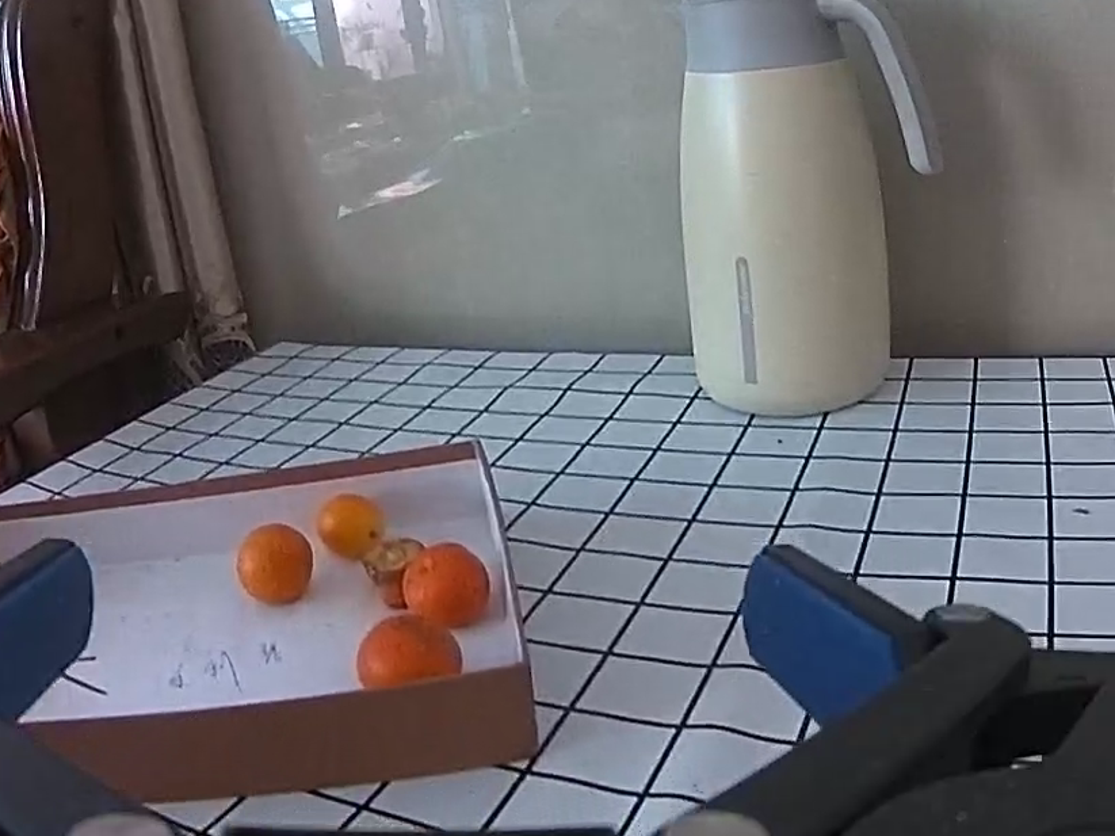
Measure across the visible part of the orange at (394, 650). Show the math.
Actual span ≈ 4.0 cm
Endpoints: (357, 658), (454, 640)
Span in the image = √((454 − 357)² + (658 − 640)²) = 99 px
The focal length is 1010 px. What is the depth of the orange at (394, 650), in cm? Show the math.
Distance from the camera = focal length × actual span / span in the image = 1010 × 4.0 / 99 = 40.8 cm
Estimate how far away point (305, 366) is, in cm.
87.5
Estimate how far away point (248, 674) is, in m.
0.438
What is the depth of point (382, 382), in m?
0.801
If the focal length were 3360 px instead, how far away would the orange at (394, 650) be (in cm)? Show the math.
Distance from the camera = focal length × actual span / span in the image = 3360 × 4.0 / 99 = 135.8 cm
